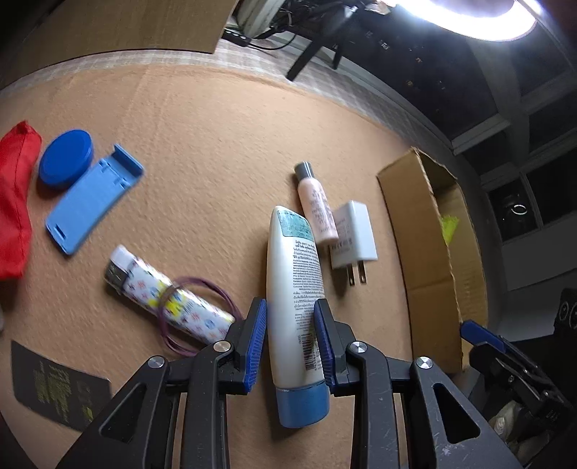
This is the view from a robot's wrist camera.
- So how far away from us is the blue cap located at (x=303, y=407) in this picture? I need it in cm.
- ~9.7 centimeters
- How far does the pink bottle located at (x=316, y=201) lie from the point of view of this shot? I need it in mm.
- ~169 millimeters
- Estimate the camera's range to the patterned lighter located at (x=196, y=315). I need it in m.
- ~0.109 meters
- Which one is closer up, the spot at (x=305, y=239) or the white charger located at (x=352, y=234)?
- The spot at (x=305, y=239)
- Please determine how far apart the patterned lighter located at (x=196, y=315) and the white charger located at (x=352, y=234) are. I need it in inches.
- ~4.7 inches
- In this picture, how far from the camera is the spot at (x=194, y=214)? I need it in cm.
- ~13.8 centimeters
